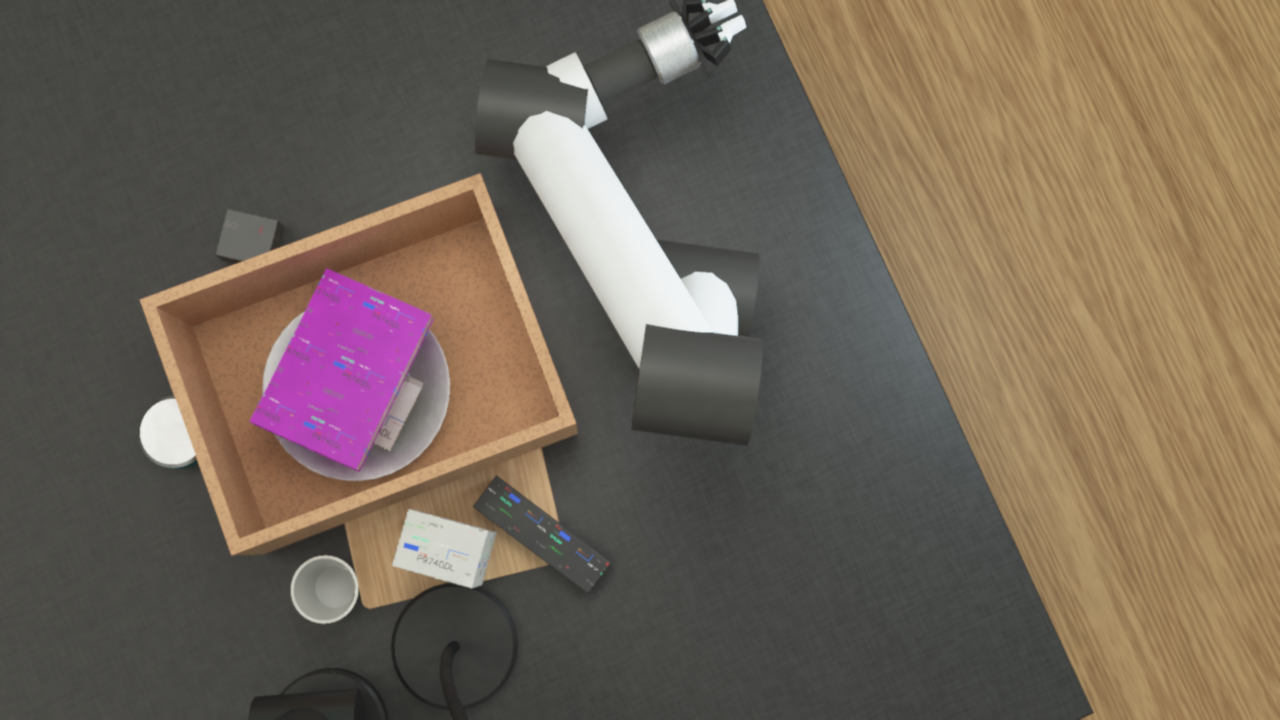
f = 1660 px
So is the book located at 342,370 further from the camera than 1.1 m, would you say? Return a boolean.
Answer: true
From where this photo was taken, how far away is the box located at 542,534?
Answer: 1.94 m
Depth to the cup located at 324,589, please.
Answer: 1.96 m
